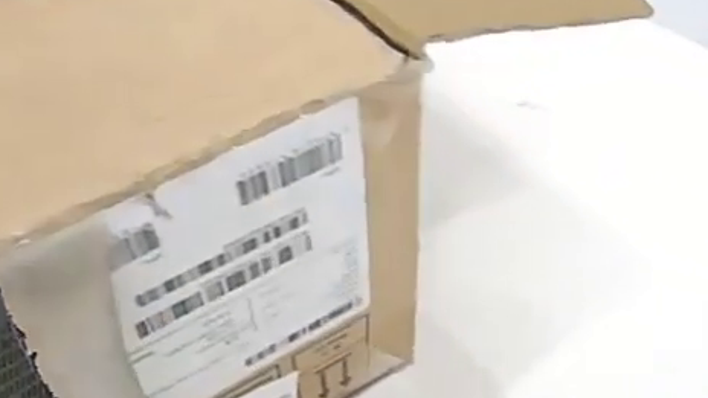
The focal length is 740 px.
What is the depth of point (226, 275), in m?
0.212
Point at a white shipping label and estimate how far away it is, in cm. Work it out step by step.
Pixel: (244, 258)
Edges: (121, 327), (365, 204)
Span in the image = √((365 − 121)² + (327 − 204)²) = 273 px
Physical span ≈ 7.8 cm
Distance from the camera = focal length × physical span ÷ span in the image = 740 × 7.8 ÷ 273 = 21.1 cm
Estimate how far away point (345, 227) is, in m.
0.232
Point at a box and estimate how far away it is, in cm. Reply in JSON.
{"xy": [156, 17], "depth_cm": 22.8}
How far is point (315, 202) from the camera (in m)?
0.216
